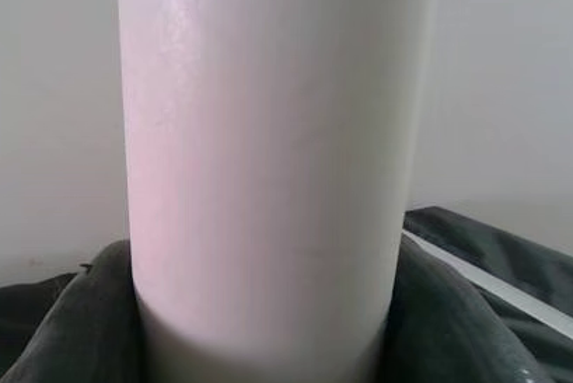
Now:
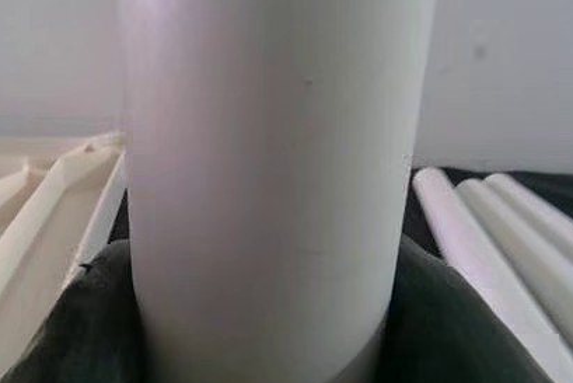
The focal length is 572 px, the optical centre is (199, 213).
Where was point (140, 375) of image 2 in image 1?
on the gripper
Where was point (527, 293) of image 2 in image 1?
hidden
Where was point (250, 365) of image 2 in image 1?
moved
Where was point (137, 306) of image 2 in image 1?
on the gripper
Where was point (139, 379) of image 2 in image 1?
on the gripper
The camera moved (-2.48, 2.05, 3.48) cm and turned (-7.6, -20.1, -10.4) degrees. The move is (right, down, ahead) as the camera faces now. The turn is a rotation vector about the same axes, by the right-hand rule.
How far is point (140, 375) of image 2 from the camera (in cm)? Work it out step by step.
Same point in image 1: it moves with the camera, so can't triangulate
Depth by eye ≈ 7.4 cm
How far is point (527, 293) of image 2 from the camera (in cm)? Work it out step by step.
Same point in image 1: hidden, so can't triangulate
Depth by eye ≈ 27.5 cm
